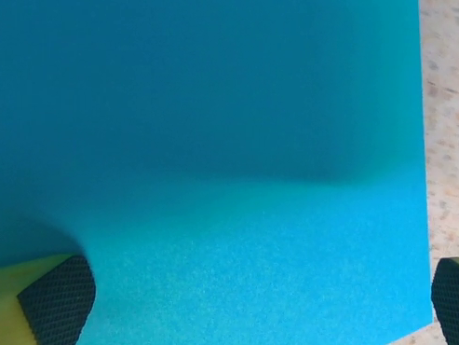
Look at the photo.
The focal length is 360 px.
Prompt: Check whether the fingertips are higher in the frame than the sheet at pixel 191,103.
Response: no

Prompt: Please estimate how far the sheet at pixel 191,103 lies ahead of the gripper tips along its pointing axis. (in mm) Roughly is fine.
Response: 19 millimetres

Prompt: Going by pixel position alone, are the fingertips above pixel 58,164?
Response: no

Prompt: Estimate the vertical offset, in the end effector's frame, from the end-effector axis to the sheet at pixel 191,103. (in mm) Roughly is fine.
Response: up by 39 millimetres

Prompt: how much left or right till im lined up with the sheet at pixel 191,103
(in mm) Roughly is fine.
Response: left by 18 millimetres

